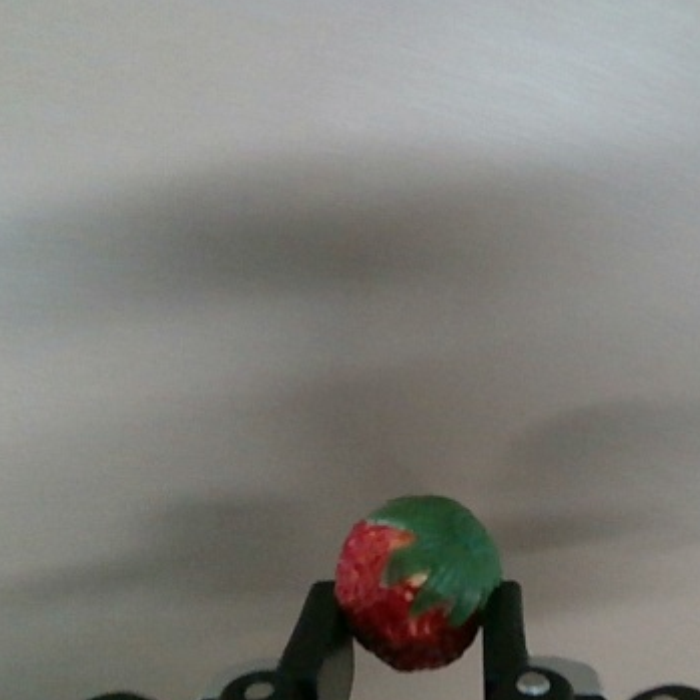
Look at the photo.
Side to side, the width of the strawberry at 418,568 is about 0.029 meters.
